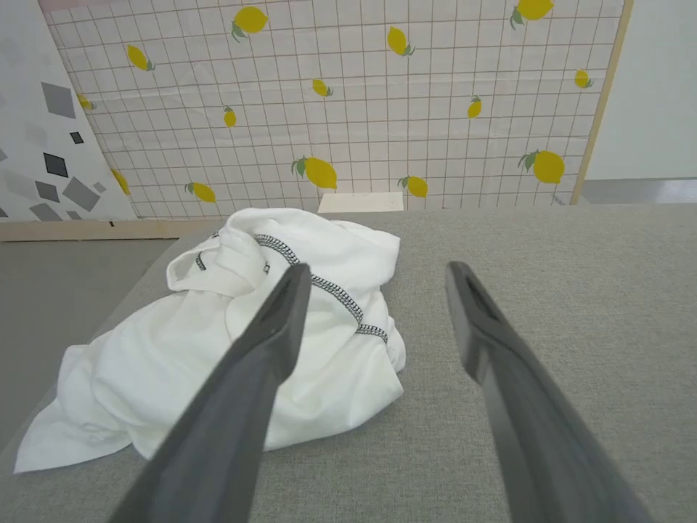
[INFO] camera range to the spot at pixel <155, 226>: 1.097 m
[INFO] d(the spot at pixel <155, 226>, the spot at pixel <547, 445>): 1.210 m
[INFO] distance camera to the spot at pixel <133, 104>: 0.870 m
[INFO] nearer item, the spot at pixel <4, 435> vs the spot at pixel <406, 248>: The spot at pixel <406, 248>
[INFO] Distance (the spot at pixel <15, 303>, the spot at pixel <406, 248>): 1.130 m
